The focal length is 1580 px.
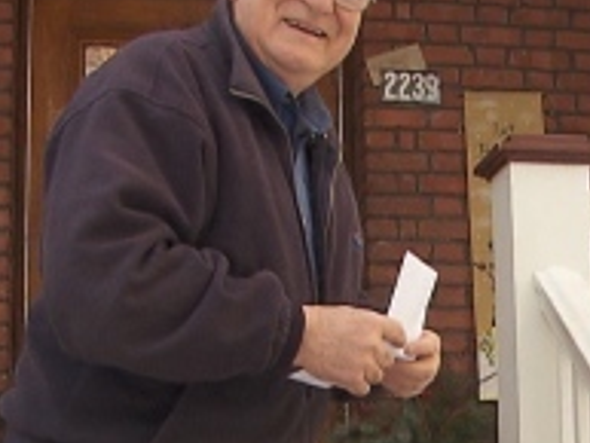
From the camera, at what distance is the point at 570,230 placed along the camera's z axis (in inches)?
147

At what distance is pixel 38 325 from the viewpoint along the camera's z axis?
1990 millimetres

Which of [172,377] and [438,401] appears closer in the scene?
[172,377]

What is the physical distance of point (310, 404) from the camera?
6.70 ft

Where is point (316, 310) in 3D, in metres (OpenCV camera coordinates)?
(0.03, 0.11, 1.88)

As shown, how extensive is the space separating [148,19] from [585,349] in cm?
325

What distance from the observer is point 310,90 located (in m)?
2.17

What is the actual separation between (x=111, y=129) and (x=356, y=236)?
0.48 metres

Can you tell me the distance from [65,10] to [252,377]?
4334mm

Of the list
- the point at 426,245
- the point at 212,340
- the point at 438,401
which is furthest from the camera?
the point at 426,245

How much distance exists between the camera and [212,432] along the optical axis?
191cm

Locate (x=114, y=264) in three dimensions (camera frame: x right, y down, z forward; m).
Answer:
(-0.20, 0.05, 1.78)

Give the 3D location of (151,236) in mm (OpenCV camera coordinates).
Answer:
(-163, 18, 1801)

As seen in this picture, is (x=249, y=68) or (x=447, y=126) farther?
(x=447, y=126)

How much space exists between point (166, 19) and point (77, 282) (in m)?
4.44

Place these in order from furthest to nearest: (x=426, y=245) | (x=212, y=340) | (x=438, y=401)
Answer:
(x=426, y=245) → (x=438, y=401) → (x=212, y=340)

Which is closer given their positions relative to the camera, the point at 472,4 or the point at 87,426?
the point at 87,426

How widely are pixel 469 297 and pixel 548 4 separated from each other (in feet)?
3.91

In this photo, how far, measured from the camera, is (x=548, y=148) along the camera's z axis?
3708 millimetres

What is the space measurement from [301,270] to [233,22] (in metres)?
0.34

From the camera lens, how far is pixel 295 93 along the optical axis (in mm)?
2113

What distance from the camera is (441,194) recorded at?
5.85m

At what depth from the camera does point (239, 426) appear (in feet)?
6.35
